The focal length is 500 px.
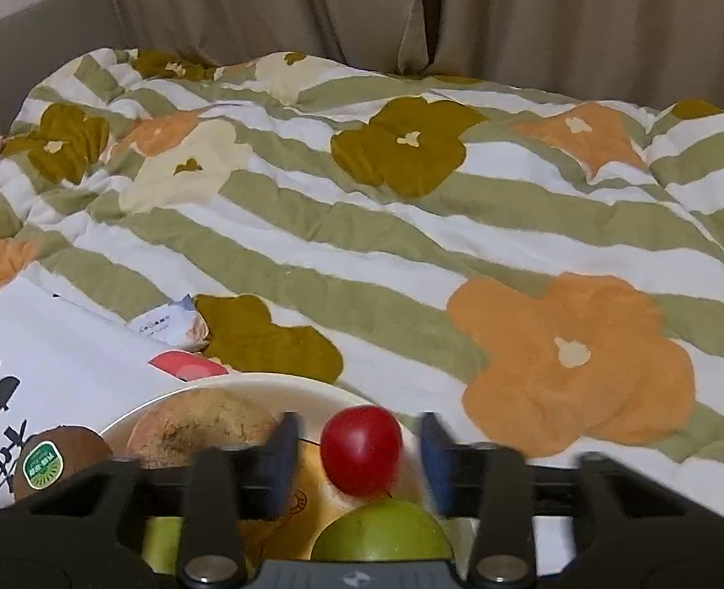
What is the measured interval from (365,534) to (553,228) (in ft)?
1.731

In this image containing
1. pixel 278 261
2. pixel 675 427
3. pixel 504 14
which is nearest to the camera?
pixel 675 427

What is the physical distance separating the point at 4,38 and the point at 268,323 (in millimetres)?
1218

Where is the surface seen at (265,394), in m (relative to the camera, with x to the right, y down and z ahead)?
(-0.046, 0.048, 0.234)

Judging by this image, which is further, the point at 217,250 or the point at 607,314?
the point at 217,250

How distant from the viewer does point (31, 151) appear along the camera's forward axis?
0.904 metres

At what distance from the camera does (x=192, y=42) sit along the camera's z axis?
4.442 feet

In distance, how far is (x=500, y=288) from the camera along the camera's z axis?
22.13 inches

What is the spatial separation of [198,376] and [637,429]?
1.291 ft

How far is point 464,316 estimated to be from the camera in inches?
20.91

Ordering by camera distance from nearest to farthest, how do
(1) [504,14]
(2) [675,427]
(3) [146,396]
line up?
1. (3) [146,396]
2. (2) [675,427]
3. (1) [504,14]

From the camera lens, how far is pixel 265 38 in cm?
124.8

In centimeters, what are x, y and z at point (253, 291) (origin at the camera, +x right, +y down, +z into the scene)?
(-14.2, -0.4, 63.7)

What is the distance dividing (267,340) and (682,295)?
0.485m

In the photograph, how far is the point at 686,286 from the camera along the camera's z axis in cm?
49.2

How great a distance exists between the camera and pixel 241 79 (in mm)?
1235

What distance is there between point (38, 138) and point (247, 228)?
2.316ft

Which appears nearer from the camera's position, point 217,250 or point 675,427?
point 675,427

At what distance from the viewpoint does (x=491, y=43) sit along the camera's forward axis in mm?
1019

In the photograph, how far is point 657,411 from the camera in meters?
0.414

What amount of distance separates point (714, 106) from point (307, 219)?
2.528 ft

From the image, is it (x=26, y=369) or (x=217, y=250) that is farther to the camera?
(x=217, y=250)

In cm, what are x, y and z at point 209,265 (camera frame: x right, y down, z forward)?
(-21.6, -4.2, 68.0)
